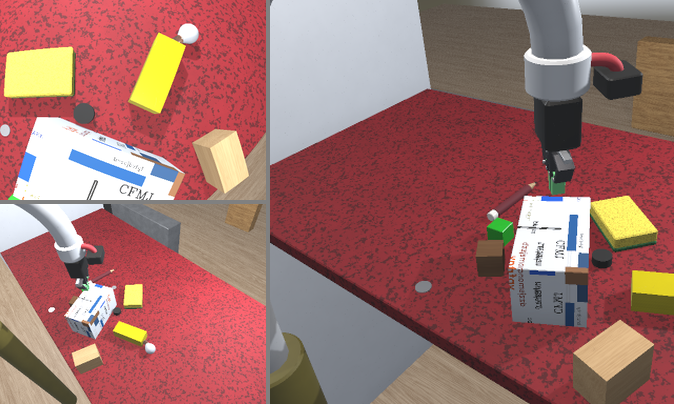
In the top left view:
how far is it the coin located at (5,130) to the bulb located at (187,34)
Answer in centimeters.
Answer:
About 30.7 cm.
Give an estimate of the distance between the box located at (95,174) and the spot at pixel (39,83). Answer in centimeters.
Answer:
About 14.4 cm.
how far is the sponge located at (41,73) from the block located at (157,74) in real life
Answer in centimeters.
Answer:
About 15.4 cm.
